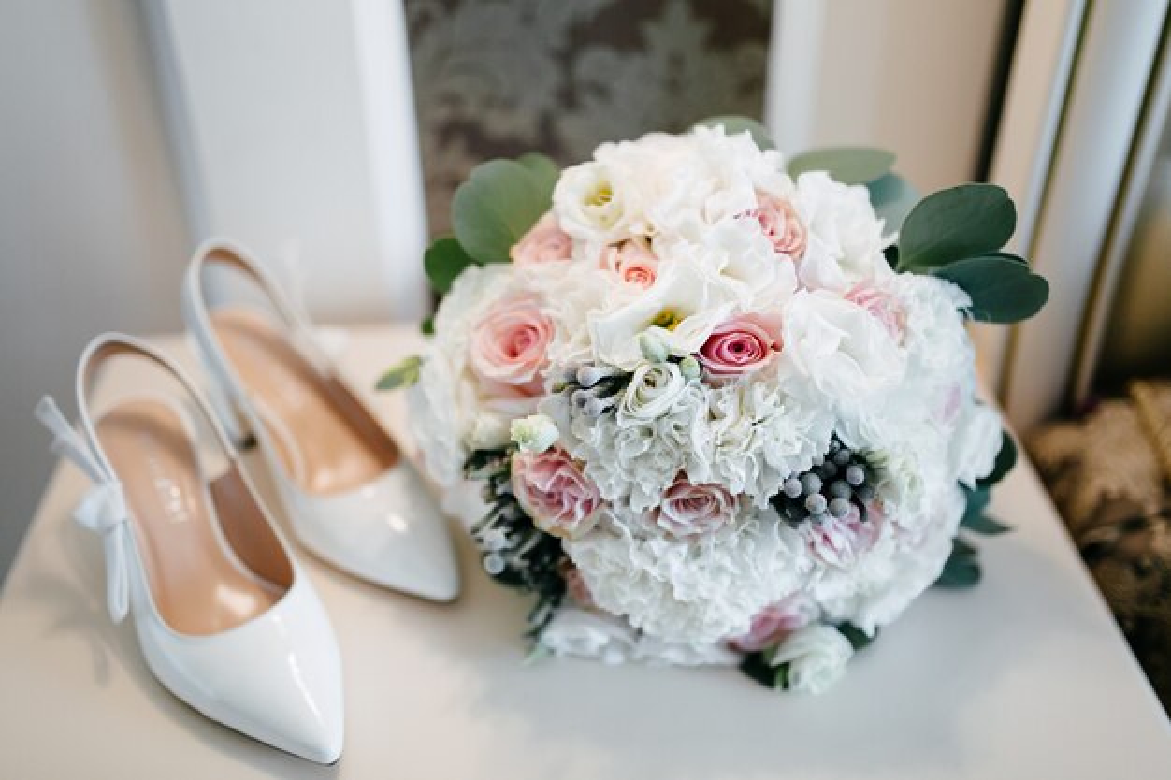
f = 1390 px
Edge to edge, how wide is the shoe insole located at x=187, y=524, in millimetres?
Around 58 millimetres
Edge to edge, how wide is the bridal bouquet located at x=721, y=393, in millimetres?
Around 233 millimetres
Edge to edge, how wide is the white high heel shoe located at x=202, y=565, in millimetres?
Around 81 millimetres
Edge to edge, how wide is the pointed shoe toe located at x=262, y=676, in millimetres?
Around 84 millimetres
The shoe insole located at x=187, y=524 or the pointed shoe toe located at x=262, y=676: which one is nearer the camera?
The pointed shoe toe
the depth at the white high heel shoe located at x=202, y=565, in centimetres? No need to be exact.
Around 64 centimetres
